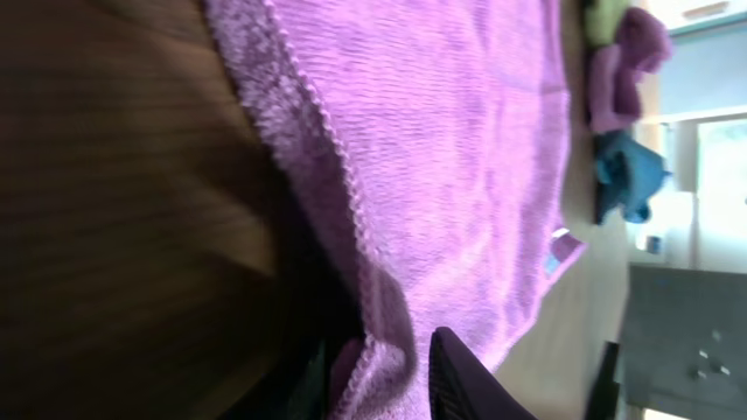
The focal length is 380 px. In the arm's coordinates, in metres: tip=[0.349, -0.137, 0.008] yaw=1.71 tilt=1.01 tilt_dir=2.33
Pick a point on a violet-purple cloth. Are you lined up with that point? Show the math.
Violet-purple cloth: pixel (403, 93)
Where the gripper would land if it went straight down: (373, 345)
Gap right in the image ≈ 0.037 m
Gap up in the image ≈ 0.079 m
Image right, in the arm's axes = (cos(yaw), sin(yaw)) = (cos(1.71), sin(1.71)) = (-0.139, 0.990)
Image up, in the arm's axes = (-sin(yaw), cos(yaw)) = (-0.990, -0.139)
Move = gap right · image right + gap up · image up = 0.037 · (-0.139, 0.990) + 0.079 · (-0.990, -0.139) = (-0.083, 0.026) m
Goal = tip + move = (0.349, -0.137) + (-0.083, 0.026) = (0.266, -0.111) m
Distance to move = √((-0.083)² + 0.026²) = 0.087 m
Lined up (within 0.02 m)? 0.087 ≥ 0.02, so no
